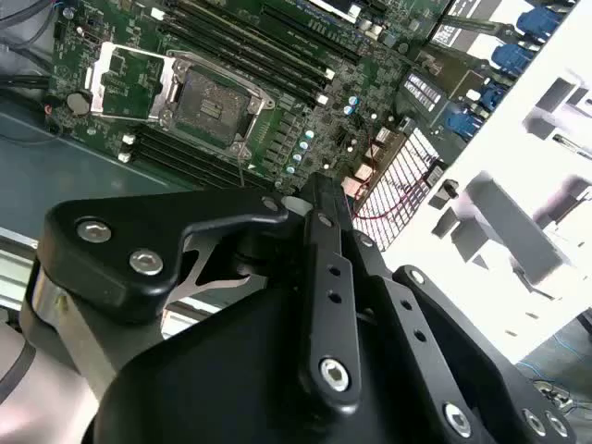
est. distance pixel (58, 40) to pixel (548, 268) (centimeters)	44.2
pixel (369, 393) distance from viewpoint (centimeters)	7.2
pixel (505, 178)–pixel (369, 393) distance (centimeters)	37.9
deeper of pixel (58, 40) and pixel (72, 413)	pixel (72, 413)
